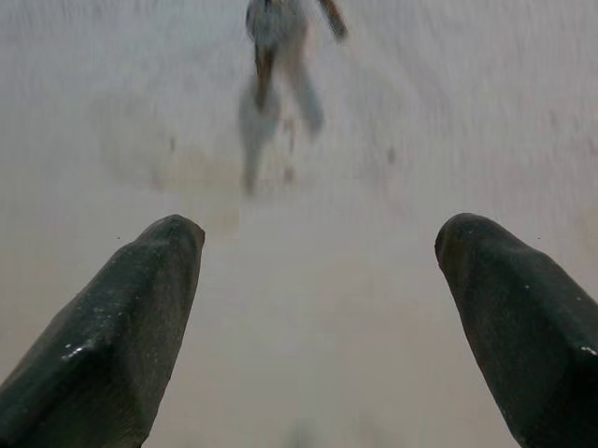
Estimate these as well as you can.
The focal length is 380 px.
Input: Find the real distance, not the image one, between the spot at (x=360, y=425) and the spot at (x=193, y=46). (Unit: centimeters) Leave out the unit.
Output: 23.8
Input: Give the depth of the spot at (x=557, y=196) relative to the camera. (Unit: centimeters) Leave out the unit.
Output: 15.4
Input: Need the camera-distance difference: the spot at (x=359, y=99) minus the spot at (x=547, y=268). (Unit: centimeters) Leave out the unit.
Output: 8.7
Input: Work out how far the spot at (x=211, y=73) is from the camera's viewpoint. (Unit: centimeters) Leave out the unit.
Output: 15.9
Input: How far away does the spot at (x=193, y=46) sit from the point where this was shot in centimeters? Leave out the unit.
Output: 15.5
Input: The spot at (x=360, y=425) is how far from the camera in centimeters? Leave out the unit.
Output: 24.4
Input: Estimate the distance between the camera and the spot at (x=179, y=344). (Unit: centimeters) Leave out the unit.
Output: 8.7
